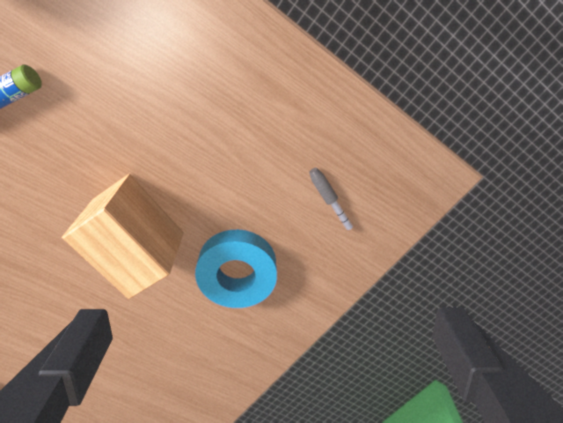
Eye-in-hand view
depth reading for the block at (127,237) ... 11.0 in
distance the plug at (329,196) to the block at (127,237) ... 5.8 in
the spot at (442,272) → the spot at (284,171) length ... 50.3 in
real distance the spot at (249,375) to the spot at (546,293) ... 57.7 in
the spot at (249,375) z distance from camera ... 16.8 in
far object the spot at (530,23) vs the plug at (329,196) ... the spot at (530,23)
the spot at (27,198) distance to camera ... 12.9 in
